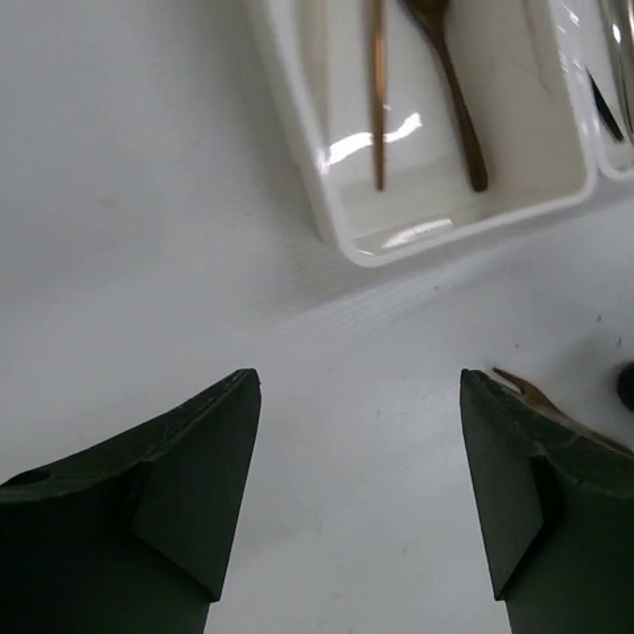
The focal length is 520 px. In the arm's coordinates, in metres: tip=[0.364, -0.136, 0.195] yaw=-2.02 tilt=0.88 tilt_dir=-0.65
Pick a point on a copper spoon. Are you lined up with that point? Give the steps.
Copper spoon: pixel (435, 29)
Where the gripper would land, going straight down: (298, 339)
Offset right in the image ≈ 0.085 m
Offset up in the image ≈ 0.194 m
Image right, in the arm's axes = (cos(yaw), sin(yaw)) = (cos(-2.02), sin(-2.02)) = (-0.434, -0.901)
Image up, in the arm's axes = (-sin(yaw), cos(yaw)) = (0.901, -0.434)
Move = offset right · image right + offset up · image up = 0.085 · (-0.434, -0.901) + 0.194 · (0.901, -0.434) = (0.138, -0.161) m
Goal = tip + move = (0.364, -0.136) + (0.138, -0.161) = (0.502, -0.297) m
Distance to move = √(0.138² + (-0.161)²) = 0.212 m
Lined up (within 0.02 m)? 0.212 ≥ 0.02, so no
